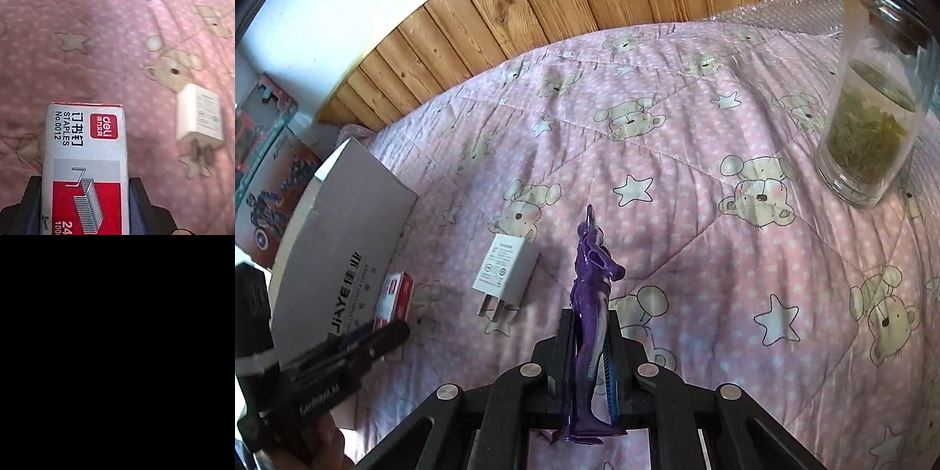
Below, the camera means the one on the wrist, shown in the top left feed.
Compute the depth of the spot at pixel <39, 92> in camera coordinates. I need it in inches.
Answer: 6.7 in
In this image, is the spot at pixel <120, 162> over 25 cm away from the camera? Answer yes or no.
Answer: no
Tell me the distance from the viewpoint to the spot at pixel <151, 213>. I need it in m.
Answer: 0.093 m
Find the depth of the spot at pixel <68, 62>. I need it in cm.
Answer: 18.9 cm
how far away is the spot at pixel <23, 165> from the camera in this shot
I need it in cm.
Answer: 14.3 cm
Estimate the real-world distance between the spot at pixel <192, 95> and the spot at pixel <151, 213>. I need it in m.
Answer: 0.119 m
